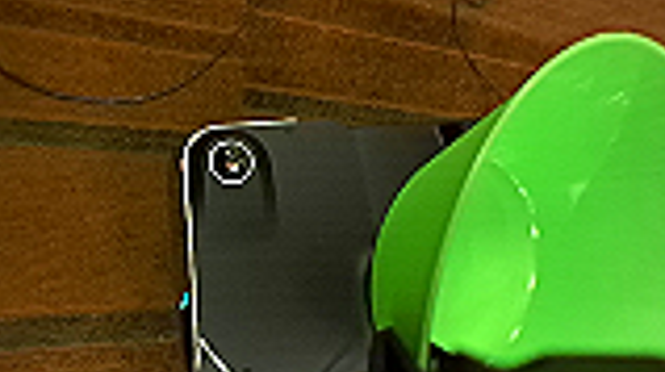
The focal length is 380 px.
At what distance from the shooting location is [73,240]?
0.640m

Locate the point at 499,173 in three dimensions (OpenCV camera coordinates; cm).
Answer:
(7.5, -0.6, 17.0)

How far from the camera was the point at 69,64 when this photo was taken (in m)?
0.691

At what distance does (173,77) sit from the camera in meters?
0.748

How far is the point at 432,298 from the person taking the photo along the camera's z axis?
4.46 inches

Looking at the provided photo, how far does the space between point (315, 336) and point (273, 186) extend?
19.1 centimetres

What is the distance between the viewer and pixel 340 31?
2.959 ft

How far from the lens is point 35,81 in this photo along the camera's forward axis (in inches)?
26.33

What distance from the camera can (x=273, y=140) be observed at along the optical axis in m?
0.500

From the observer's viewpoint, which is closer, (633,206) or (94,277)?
(633,206)

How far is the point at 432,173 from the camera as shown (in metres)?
0.149

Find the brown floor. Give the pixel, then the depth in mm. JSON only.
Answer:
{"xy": [77, 219], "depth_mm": 648}

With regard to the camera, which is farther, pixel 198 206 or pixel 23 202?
pixel 23 202

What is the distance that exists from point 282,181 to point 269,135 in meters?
0.063

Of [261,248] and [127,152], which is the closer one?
[261,248]

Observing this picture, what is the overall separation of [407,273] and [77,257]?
0.685 m

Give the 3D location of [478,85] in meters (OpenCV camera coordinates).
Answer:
(0.391, -0.269, 1.011)

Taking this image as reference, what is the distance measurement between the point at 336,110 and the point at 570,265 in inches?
28.04
